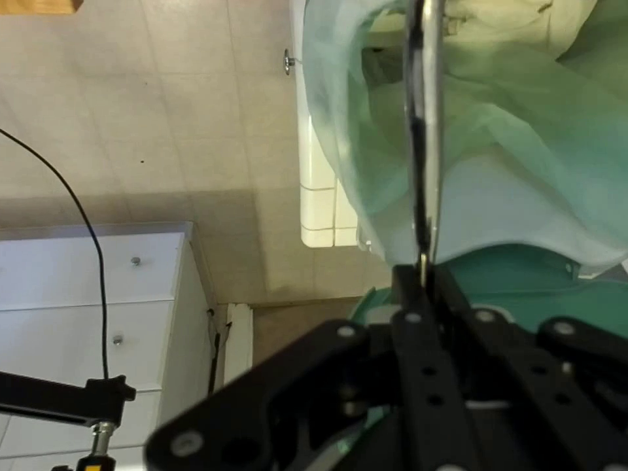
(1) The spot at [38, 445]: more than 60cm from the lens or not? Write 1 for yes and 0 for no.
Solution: 1
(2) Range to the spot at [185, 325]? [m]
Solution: The spot at [185, 325] lies at roughly 1.702m from the camera.
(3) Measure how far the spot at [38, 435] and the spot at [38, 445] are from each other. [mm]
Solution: distance from the spot at [38, 435] to the spot at [38, 445] is roughly 28mm
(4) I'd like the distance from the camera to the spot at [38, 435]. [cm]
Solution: From the viewpoint of this photo, the spot at [38, 435] is 130.0cm away.
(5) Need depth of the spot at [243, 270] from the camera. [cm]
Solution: From the viewpoint of this photo, the spot at [243, 270] is 220.2cm away.
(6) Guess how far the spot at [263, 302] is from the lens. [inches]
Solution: The spot at [263, 302] is at a depth of 94.7in.
